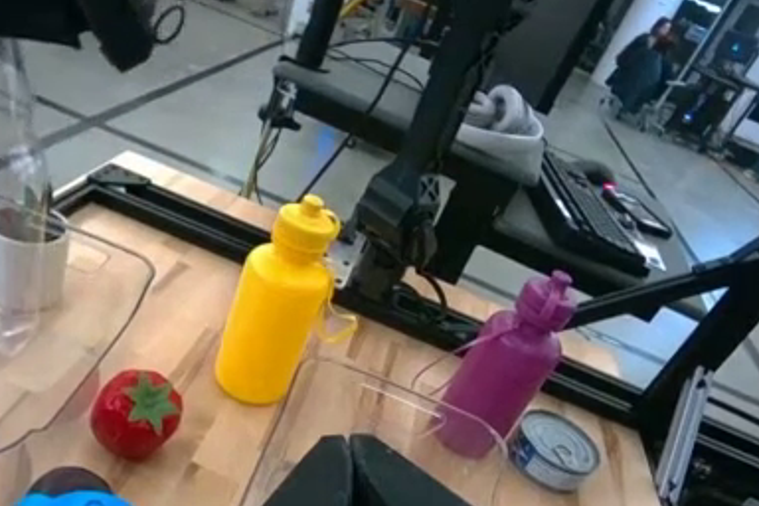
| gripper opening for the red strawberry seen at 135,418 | 66 millimetres |
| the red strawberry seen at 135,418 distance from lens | 463 millimetres |
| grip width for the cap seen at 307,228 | 48 millimetres |
